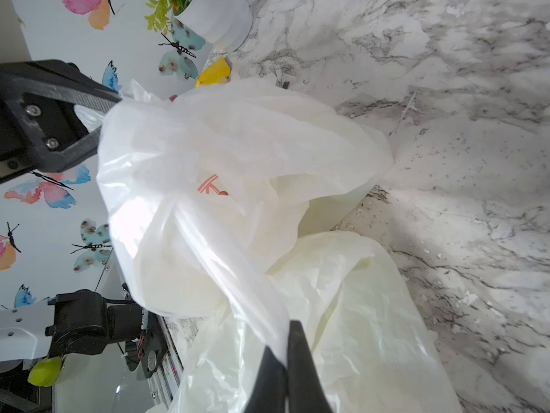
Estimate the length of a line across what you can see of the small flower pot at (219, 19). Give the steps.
Real span: about 12.5 cm
Edge pixels: (186, 25), (251, 25)
Apparent span = 251 - 186 = 65 px
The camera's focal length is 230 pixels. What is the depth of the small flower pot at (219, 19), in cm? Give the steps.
Depth = focal length * real span / apparent span = 230 * 12.5 / 65 = 44.2 cm
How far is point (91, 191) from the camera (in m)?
0.596
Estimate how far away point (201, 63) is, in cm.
62.1
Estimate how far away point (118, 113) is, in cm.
10.5
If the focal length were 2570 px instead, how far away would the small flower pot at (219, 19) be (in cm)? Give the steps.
Depth = focal length * real span / apparent span = 2570 * 12.5 / 65 = 494.2 cm
